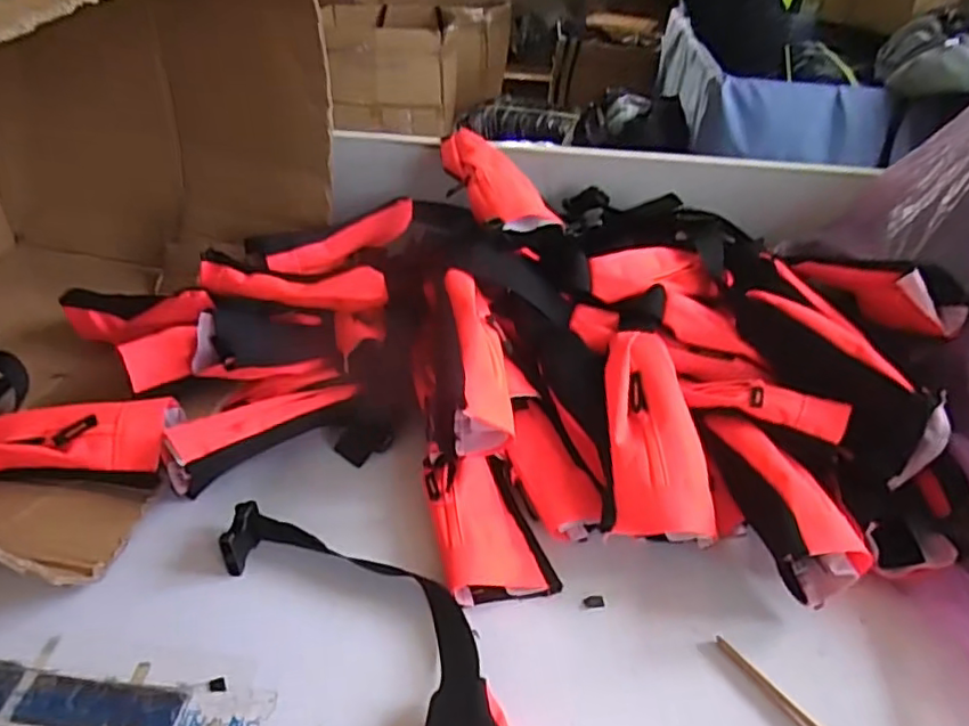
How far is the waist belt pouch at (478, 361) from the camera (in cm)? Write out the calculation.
Edges: (468, 274), (481, 455)
Physical span ≈ 17.9 cm
Span in pixels = √((481 - 468)² + (455 - 274)²) = 181 px
Focal length ≈ 690 px
Depth = focal length · physical span / span in pixels = 690 · 17.9 / 181 = 68.2 cm
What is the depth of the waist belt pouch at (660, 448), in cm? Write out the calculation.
Edges: (658, 334), (667, 538)
Physical span ≈ 19.6 cm
Span in pixels = √((667 - 658)² + (538 - 334)²) = 204 px
Depth = focal length · physical span / span in pixels = 690 · 19.6 / 204 = 66.3 cm
